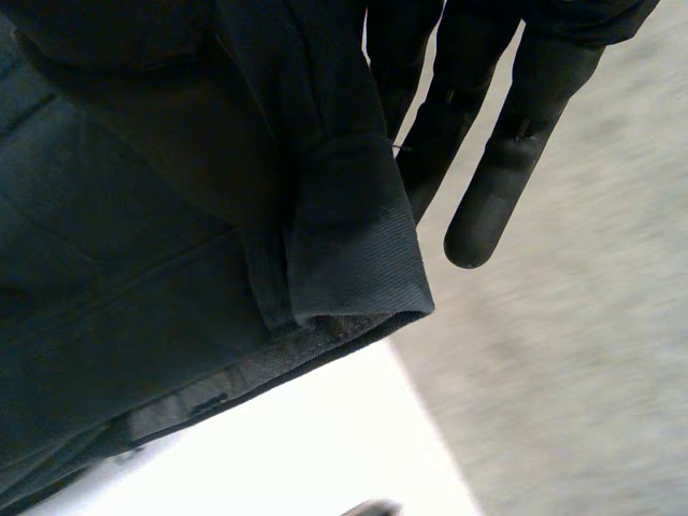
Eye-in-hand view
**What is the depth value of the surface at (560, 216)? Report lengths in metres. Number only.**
0.52

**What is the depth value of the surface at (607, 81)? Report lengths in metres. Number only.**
0.49

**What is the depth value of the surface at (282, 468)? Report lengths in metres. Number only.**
0.40

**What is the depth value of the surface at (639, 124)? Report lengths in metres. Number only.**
0.48

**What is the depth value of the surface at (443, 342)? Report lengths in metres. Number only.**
0.60

